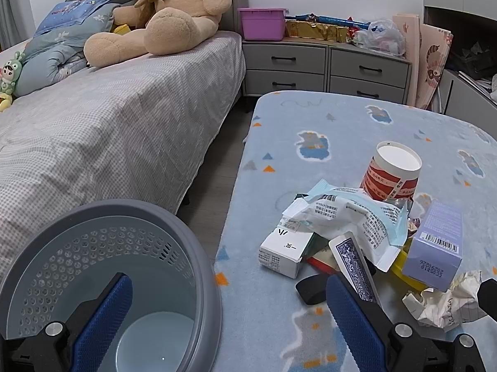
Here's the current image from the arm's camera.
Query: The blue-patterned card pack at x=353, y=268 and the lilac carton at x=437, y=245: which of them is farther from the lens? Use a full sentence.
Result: From the camera's viewpoint, the farther of the blue-patterned card pack at x=353, y=268 and the lilac carton at x=437, y=245 is the blue-patterned card pack.
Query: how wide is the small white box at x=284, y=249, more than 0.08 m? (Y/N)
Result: N.
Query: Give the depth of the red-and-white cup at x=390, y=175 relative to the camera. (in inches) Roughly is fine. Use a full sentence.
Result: From the lens, the red-and-white cup at x=390, y=175 is about 8 in away.
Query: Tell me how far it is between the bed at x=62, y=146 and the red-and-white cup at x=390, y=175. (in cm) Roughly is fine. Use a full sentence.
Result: A string stretched from the bed at x=62, y=146 to the red-and-white cup at x=390, y=175 would measure 47 cm.
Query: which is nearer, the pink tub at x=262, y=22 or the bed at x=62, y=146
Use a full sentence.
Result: Comparing the pink tub at x=262, y=22 and the bed at x=62, y=146, the smaller distance from the camera belongs to the bed.
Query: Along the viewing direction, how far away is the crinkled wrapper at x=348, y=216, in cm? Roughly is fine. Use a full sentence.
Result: The crinkled wrapper at x=348, y=216 sits 19 cm from the camera.
